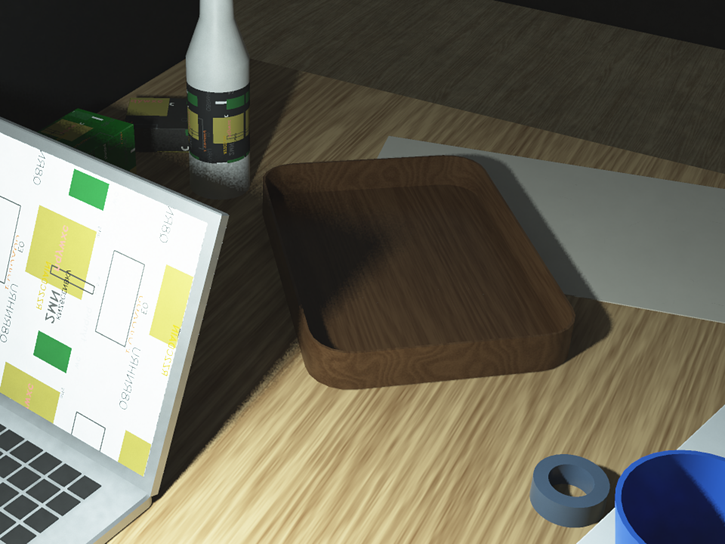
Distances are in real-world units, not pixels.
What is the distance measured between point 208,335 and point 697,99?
3.085 m

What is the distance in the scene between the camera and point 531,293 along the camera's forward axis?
3.291 feet

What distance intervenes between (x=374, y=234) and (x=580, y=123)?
100.42 inches

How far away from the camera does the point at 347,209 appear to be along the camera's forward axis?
1109 mm

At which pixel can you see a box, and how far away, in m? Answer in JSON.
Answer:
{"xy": [159, 124], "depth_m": 1.188}

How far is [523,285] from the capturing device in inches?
39.87

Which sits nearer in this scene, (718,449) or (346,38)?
(718,449)

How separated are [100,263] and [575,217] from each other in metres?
0.529

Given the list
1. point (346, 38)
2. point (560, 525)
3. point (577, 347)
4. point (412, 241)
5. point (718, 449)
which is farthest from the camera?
point (346, 38)

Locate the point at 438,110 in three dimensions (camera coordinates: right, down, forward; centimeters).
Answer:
(8.8, -18.7, 131.8)

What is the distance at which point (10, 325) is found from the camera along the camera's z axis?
818 millimetres

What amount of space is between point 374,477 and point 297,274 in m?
0.258

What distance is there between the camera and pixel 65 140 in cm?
100.4

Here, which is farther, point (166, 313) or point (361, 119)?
point (361, 119)

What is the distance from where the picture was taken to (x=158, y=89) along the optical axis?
1.326 m

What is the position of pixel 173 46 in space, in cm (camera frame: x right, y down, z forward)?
(-23.1, -27.6, 138.6)

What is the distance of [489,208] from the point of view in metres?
1.112

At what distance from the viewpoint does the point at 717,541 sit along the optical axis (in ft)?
1.990
